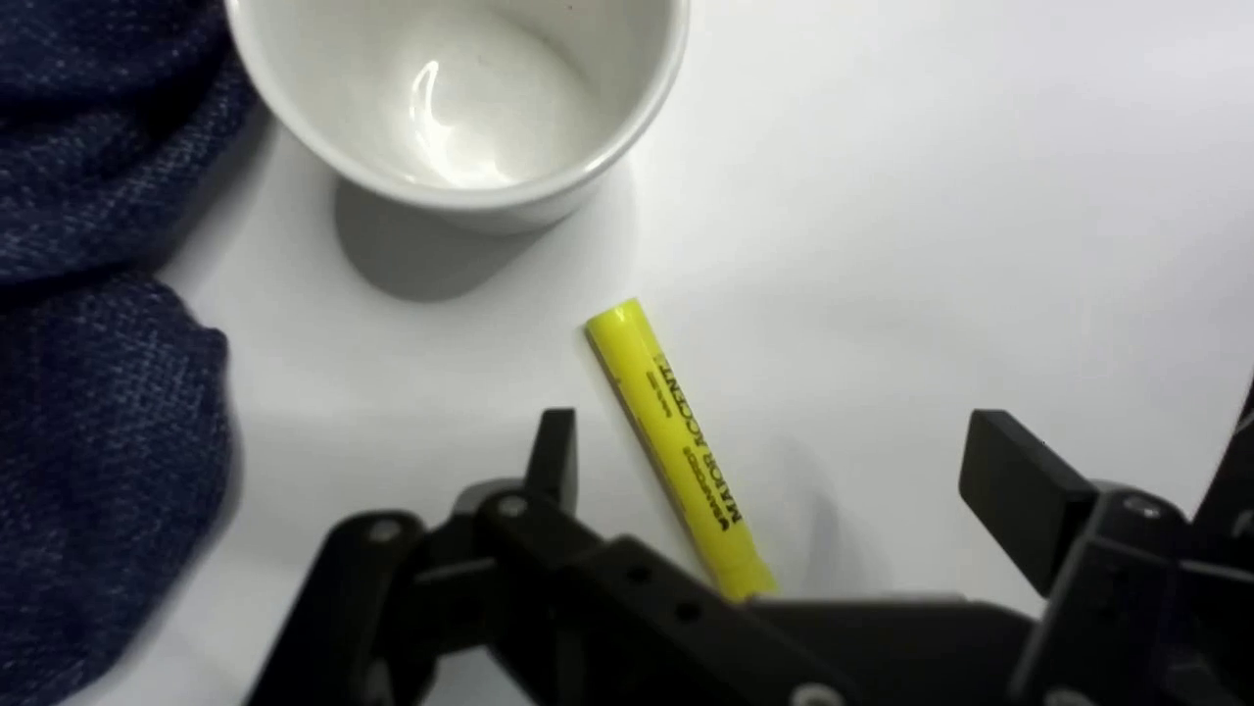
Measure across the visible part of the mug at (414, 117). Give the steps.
True size ~ 7.7 cm
Endpoints: (277, 117), (654, 117)
Size in pixels = 654 - 277 = 377 px
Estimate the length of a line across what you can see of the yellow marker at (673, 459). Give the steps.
True size ~ 1.9 cm
Endpoints: (654, 469), (706, 444)
Size in pixels = sqrt((706 - 654)**2 + (469 - 444)**2) = 58 px
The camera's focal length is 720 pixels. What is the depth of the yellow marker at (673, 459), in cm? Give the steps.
Distance from the camera = focal length * true size / size in pixels = 720 * 1.9 / 58 = 23.6 cm
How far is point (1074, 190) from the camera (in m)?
0.259
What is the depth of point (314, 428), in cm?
23.0
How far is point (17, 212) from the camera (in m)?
0.180
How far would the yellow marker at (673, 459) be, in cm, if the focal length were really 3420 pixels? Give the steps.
Distance from the camera = focal length * true size / size in pixels = 3420 * 1.9 / 58 = 112.0 cm
